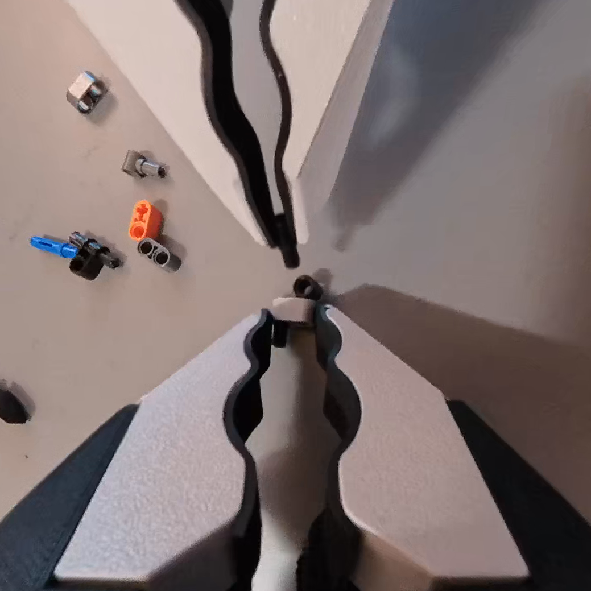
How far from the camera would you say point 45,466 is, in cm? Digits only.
17

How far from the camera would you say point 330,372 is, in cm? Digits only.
11

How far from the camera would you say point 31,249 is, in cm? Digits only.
20

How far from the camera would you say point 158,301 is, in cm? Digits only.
18

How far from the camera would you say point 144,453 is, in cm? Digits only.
8

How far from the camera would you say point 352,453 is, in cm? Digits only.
8

